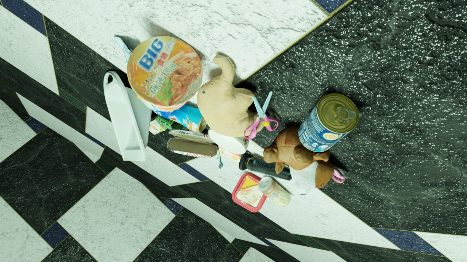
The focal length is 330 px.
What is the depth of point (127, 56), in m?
0.835
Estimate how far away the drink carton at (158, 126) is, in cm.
116.1
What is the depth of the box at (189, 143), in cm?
105.8
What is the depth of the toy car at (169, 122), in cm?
109.0
